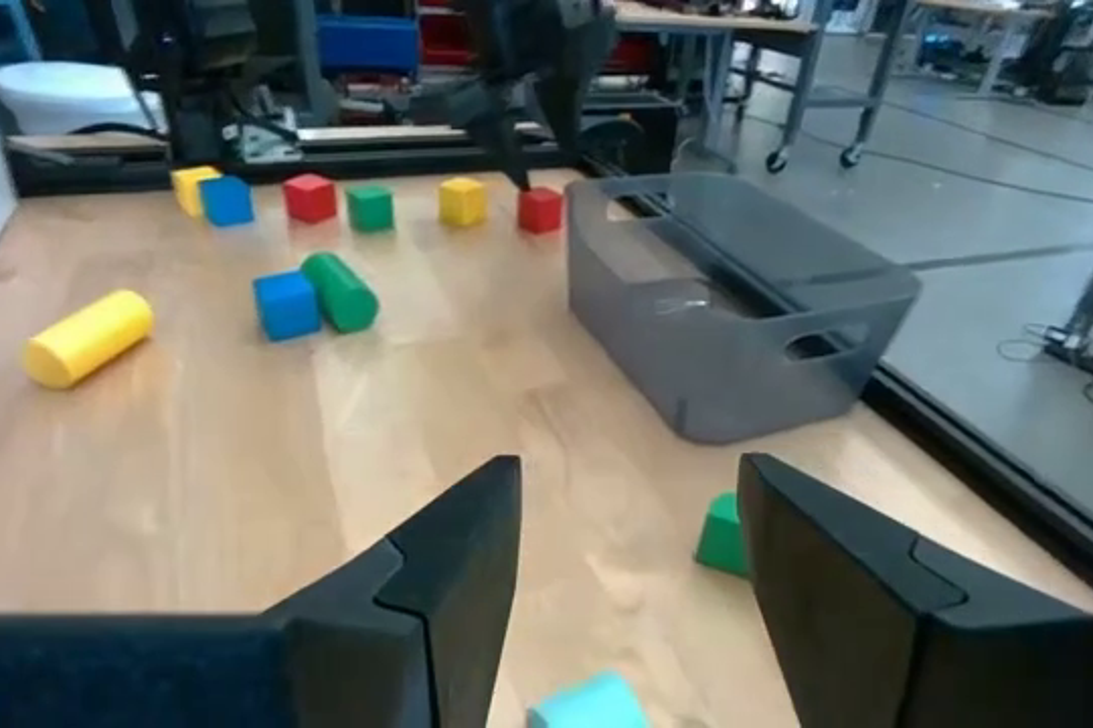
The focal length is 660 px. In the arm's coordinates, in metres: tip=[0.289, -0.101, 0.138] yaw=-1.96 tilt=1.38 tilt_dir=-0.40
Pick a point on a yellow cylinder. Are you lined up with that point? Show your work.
Yellow cylinder: at (90, 336)
Spot straight below the gripper: below the picture
Offset right in the picture ≈ -0.262 m
Offset up in the picture ≈ 0.221 m
Picture right, in the arm's axes = (cos(yaw), sin(yaw)) = (cos(-1.96), sin(-1.96)) = (-0.379, -0.925)
Picture up, in the arm's axes = (-sin(yaw), cos(yaw)) = (0.925, -0.379)
Move = offset right × picture right + offset up × picture up = -0.262 × (-0.379, -0.925) + 0.221 × (0.925, -0.379) = (0.304, 0.159) m
Goal = tip + move = (0.289, -0.101) + (0.304, 0.159) = (0.593, 0.058) m
Distance to move = √(0.304² + 0.159²) = 0.343 m
Lined up (within 0.02 m)? 0.343 ≥ 0.02, so no
